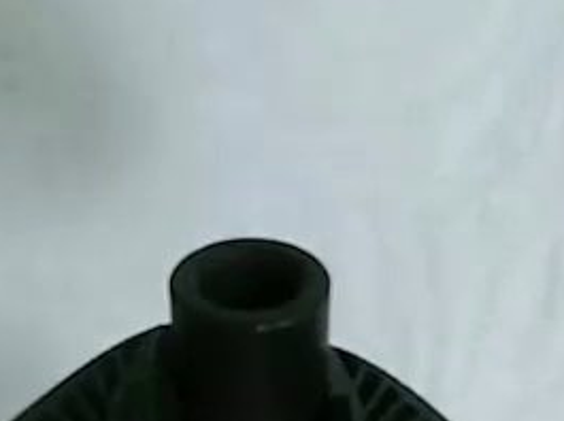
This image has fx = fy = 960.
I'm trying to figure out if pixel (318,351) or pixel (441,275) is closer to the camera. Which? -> pixel (318,351)
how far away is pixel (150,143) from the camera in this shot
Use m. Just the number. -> 0.175
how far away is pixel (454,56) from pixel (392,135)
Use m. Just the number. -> 0.018
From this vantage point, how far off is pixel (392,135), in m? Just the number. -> 0.179
